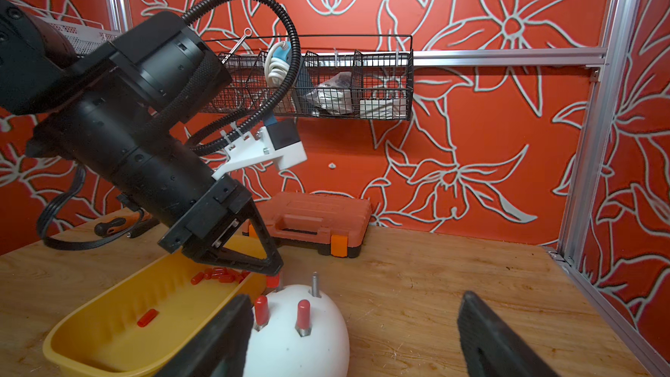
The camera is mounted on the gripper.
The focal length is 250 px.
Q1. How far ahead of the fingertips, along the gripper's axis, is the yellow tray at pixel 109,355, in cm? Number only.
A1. 12.0

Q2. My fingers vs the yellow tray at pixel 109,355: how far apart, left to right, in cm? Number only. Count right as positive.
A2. -31.1

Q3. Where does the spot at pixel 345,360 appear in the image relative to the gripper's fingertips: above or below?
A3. below

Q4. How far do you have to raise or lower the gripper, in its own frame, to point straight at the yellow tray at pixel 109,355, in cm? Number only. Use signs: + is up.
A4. -26.0

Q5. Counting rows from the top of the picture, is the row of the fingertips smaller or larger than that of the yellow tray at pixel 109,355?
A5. smaller

